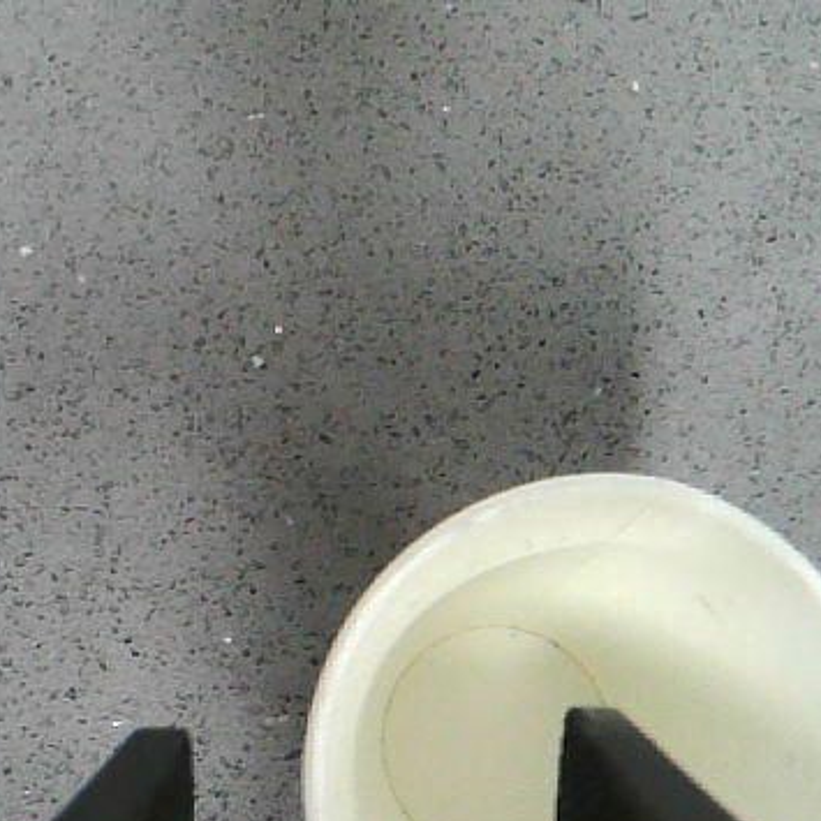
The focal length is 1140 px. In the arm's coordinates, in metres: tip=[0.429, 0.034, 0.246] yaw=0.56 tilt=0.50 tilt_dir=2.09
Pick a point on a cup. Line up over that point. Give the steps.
Cup: pixel (634, 595)
Going straight down, the gripper lands at: (357, 739)
Error right in the image: about 0.052 m
Error up in the image: about 0.023 m
Image right, in the arm's axes = (cos(yaw), sin(yaw)) = (cos(0.56), sin(0.56)) = (0.847, 0.531)
Image up, in the arm's axes = (-sin(yaw), cos(yaw)) = (-0.531, 0.847)
Move = error right * image right + error up * image up = 0.052 * (0.847, 0.531) + 0.023 * (-0.531, 0.847) = (0.032, 0.047) m
Goal = tip + move = (0.429, 0.034) + (0.032, 0.047) = (0.461, 0.081) m
Length of the move = sqrt(0.032^2 + 0.047^2) = 0.057 m
Already lined up (within 0.02 m)? 0.057 >= 0.02, so no
